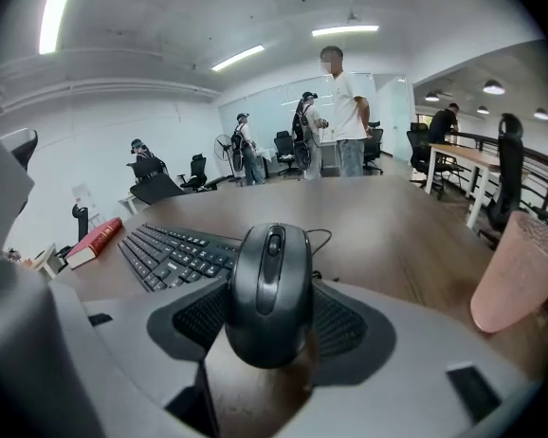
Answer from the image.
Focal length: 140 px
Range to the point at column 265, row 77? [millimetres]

approximately 2785 mm

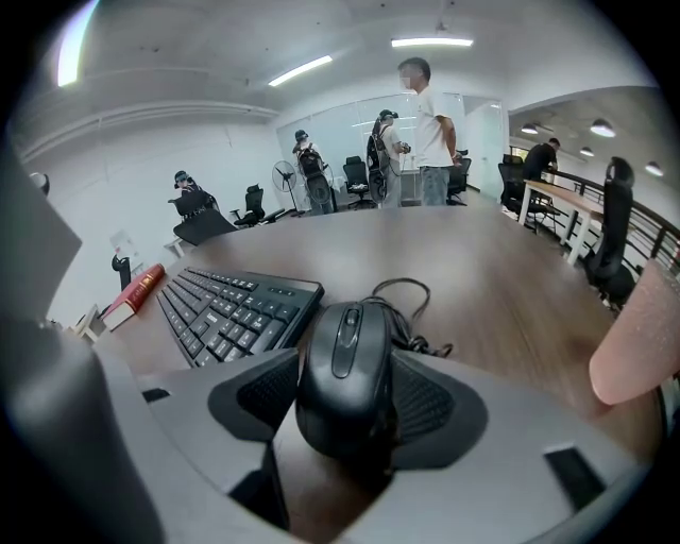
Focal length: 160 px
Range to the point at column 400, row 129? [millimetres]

approximately 2563 mm

